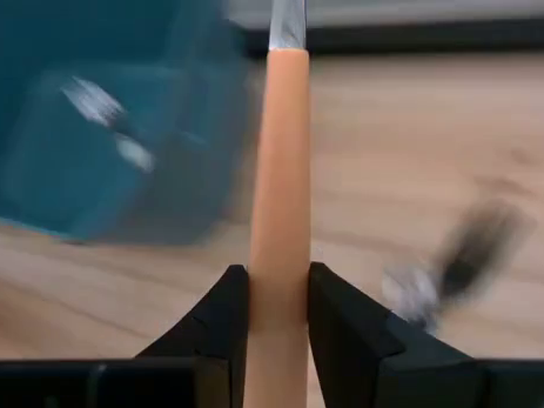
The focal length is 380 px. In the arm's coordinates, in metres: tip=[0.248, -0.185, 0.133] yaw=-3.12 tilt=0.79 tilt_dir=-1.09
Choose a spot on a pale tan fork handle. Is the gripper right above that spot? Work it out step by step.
Pale tan fork handle: pixel (280, 231)
Where the gripper would land: (282, 277)
Error right in the picture ≈ 0.004 m
Error up in the picture ≈ 0.009 m
Picture right, in the arm's axes = (cos(yaw), sin(yaw)) = (cos(-3.12), sin(-3.12)) = (-1.000, -0.022)
Picture up, in the arm's axes = (-sin(yaw), cos(yaw)) = (0.022, -1.000)
Move = error right × picture right + error up × picture up = 0.004 × (-1.000, -0.022) + 0.009 × (0.022, -1.000) = (-0.004, -0.009) m
Goal = tip + move = (0.248, -0.185) + (-0.004, -0.009) = (0.244, -0.194) m
Distance to move = √((-0.004)² + (-0.009)²) = 0.010 m
Lined up (within 0.02 m)? 0.010 < 0.02, so yes
